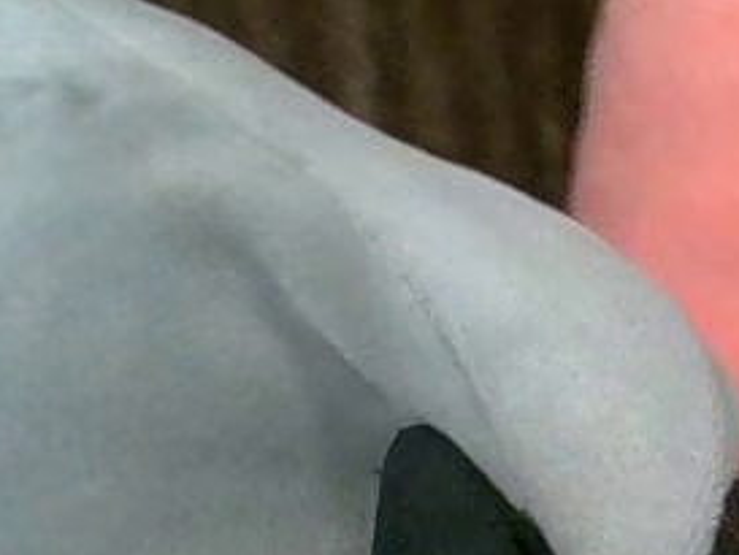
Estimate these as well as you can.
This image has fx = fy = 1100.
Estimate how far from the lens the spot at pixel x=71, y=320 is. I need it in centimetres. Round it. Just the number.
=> 11
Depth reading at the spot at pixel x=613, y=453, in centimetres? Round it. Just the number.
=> 7
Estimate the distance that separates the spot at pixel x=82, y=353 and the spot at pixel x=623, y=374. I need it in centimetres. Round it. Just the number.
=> 6
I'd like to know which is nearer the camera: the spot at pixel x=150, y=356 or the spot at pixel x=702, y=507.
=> spot at pixel x=702, y=507
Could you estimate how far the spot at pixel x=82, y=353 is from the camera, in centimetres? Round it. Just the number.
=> 11
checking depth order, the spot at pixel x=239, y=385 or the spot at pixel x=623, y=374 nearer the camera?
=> spot at pixel x=623, y=374
